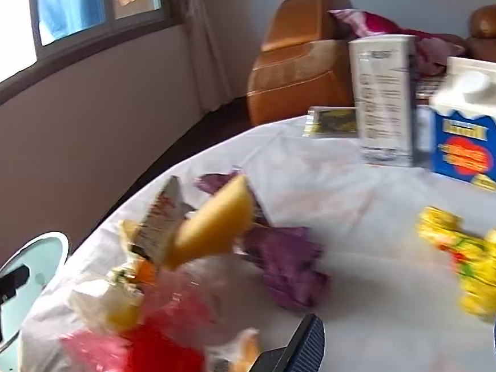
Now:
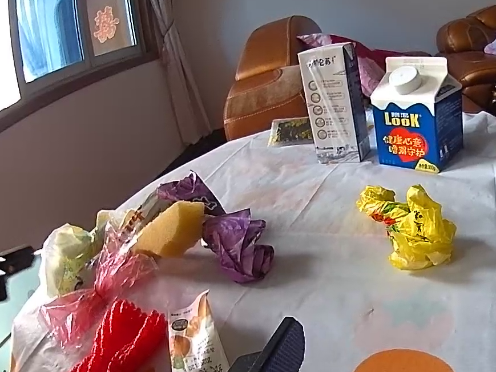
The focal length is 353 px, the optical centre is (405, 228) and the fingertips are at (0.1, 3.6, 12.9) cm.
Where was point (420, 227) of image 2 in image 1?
out of view
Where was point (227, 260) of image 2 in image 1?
[276, 282]
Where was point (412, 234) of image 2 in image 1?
[490, 279]
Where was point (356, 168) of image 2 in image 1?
[408, 176]
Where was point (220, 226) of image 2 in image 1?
[270, 240]
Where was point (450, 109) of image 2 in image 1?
out of view
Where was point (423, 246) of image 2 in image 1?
out of view
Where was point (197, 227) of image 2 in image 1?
[237, 231]
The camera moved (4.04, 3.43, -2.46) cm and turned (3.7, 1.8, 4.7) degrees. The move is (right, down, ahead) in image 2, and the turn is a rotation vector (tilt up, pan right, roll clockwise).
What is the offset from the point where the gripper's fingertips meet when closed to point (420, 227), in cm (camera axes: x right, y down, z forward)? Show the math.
In image 1: out of view, so can't triangulate
Estimated depth ≈ 21.2 cm
Right of the camera = (x - centre x) × depth / focal length = (420 - 405) × 21.2 / 353 = 0.9 cm
Down from the camera = (y - centre y) × depth / focal length = (227 - 228) × 21.2 / 353 = -0.1 cm
From the fingertips = (right, down, depth) - fingertips = (0.9, -0.1, 21.2) - (0.1, 3.6, 12.9) = (0.8, -3.7, 8.3) cm
Between the fingers? no
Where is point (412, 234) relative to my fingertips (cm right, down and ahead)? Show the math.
In image 1: (490, 279)
Lens distortion: small
Corrected for the turn = (490, 279) rotated by (-3.7, -1.8, -4.7) degrees = (484, 295)
Shift in x = 484 - 412 = 72 px
Pixels from centre = 484 - 405 = 79 px
Depth = (focal length × move right - pixels from centre × move ahead) / shift = (353 × 4.04 - 79 × (-2.46)) / 72 = (1426.12 - (-194.34)) / 72 = 1620.46 / 72 = 22.5 cm
Right of the camera = (x - centre x) × depth / focal length = (412 - 405) × 22.5 / 353 = 0.4 cm
Down from the camera = (y - centre y) × depth / focal length = (234 - 228) × 22.5 / 353 = 0.4 cm
From the fingertips = (right, down, depth) - fingertips = (0.4, 0.4, 22.5) - (0.1, 3.6, 12.9) = (0.3, -3.2, 9.6) cm
Between the fingers? no
